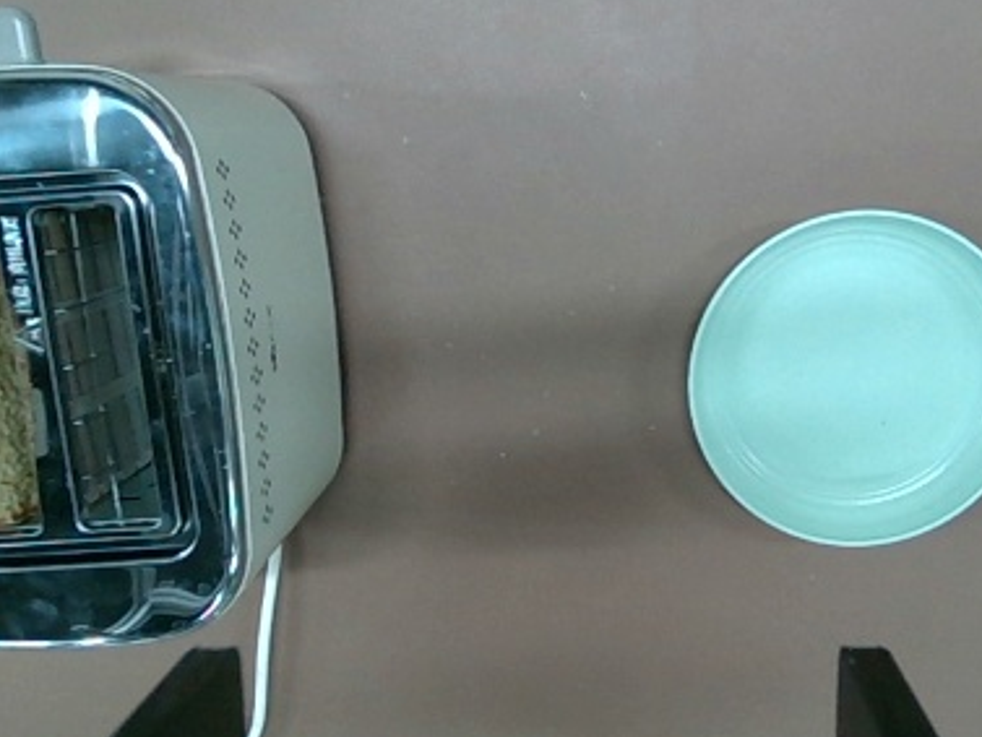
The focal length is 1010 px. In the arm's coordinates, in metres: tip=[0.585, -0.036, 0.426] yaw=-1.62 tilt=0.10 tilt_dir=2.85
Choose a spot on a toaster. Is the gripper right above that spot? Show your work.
Toaster: pixel (261, 329)
Where the gripper would land: (608, 255)
Error right in the image ≈ -0.156 m
Error up in the image ≈ -0.010 m
Image right, in the arm's axes = (cos(yaw), sin(yaw)) = (cos(-1.62), sin(-1.62)) = (-0.049, -0.999)
Image up, in the arm's axes = (-sin(yaw), cos(yaw)) = (0.999, -0.049)
Move = error right × image right + error up × image up = -0.156 × (-0.049, -0.999) + (-0.010) × (0.999, -0.049) = (-0.002, 0.156) m
Target = tip + move = (0.585, -0.036) + (-0.002, 0.156) = (0.583, 0.120) m
Distance to move = √((-0.002)² + 0.156²) = 0.156 m
Lined up (within 0.02 m)? 0.156 ≥ 0.02, so no
